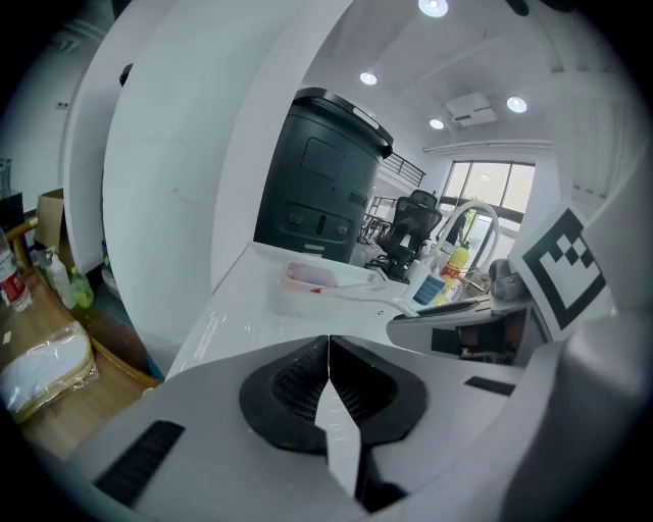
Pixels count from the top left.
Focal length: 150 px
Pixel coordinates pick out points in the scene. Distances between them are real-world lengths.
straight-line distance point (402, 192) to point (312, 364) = 7.351 metres.
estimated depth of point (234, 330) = 0.158 metres.
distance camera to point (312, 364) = 0.081 metres.
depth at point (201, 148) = 0.108 metres.
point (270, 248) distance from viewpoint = 0.357 metres.
